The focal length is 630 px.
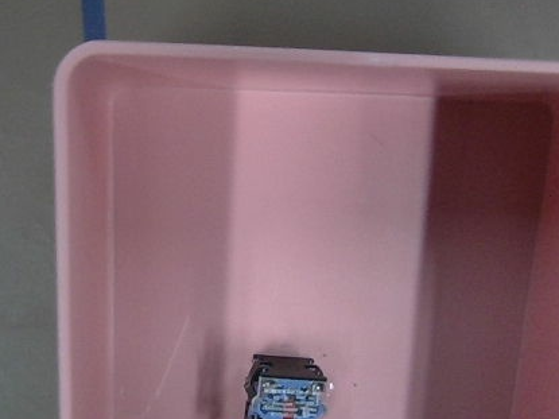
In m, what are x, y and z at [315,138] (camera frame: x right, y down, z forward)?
(0.017, -0.034, 0.304)

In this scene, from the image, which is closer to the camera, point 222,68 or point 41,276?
point 222,68

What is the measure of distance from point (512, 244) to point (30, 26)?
25.8 cm

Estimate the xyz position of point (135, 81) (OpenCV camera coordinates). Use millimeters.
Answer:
(-64, -57, 277)

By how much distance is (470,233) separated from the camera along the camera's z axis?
0.327 meters

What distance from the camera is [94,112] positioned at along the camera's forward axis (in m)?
0.255

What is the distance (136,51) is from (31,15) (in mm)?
113

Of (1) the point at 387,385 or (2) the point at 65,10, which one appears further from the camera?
(1) the point at 387,385

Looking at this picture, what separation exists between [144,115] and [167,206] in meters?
0.044

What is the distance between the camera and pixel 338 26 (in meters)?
0.300

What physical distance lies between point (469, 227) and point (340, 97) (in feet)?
0.310

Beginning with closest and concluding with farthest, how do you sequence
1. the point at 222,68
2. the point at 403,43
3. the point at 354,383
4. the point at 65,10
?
the point at 222,68
the point at 65,10
the point at 403,43
the point at 354,383

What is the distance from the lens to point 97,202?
26.0 cm

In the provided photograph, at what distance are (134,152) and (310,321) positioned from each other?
0.122 metres

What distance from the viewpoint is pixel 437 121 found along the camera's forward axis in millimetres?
315

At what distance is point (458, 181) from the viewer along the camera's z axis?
32.1 centimetres

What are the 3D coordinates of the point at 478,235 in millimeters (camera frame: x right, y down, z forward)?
(101, 13, 328)

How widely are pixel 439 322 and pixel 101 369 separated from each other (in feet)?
0.571

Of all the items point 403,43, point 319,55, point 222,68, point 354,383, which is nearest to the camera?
point 319,55

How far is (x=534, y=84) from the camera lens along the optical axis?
252mm

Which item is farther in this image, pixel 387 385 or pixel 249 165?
pixel 387 385

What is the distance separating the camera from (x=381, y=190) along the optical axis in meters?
0.315

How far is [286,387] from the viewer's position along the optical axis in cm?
29.0
